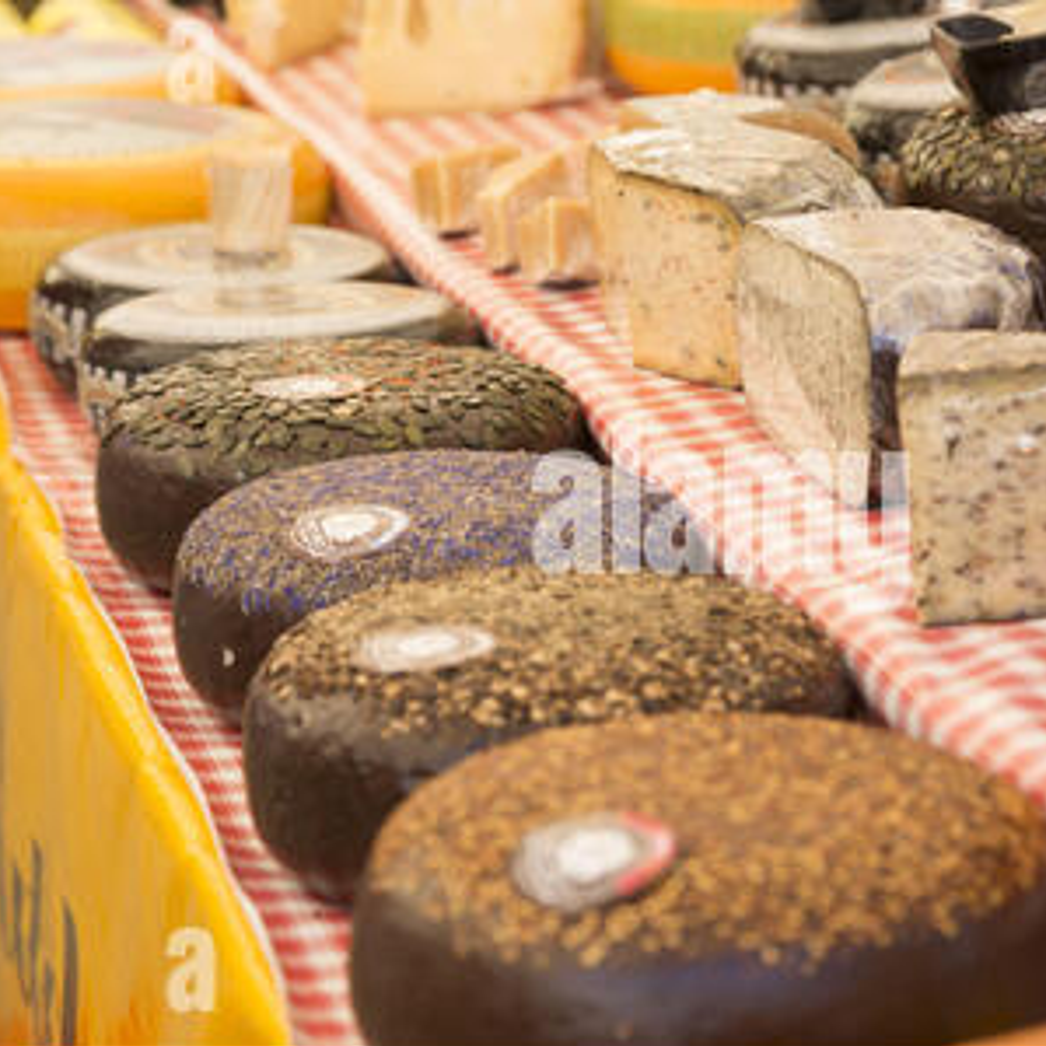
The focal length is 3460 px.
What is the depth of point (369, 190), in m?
2.262
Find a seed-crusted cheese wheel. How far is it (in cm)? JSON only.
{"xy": [708, 897], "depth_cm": 113.0}
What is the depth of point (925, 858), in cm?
115.8
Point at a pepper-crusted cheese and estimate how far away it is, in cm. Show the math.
Location: (697, 232)
Opposite edges: (624, 337), (774, 131)
Size in the image = √((774 − 624)² + (337 − 131)²) = 255 px
Real size ≈ 12.7 cm
Depth = focal length × real size / size in the image = 3460 × 12.7 / 255 = 172.3 cm
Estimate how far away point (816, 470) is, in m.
1.571
